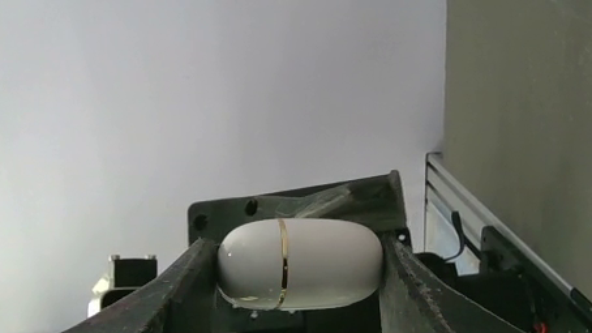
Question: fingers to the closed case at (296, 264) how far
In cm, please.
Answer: The gap is 2.0 centimeters.

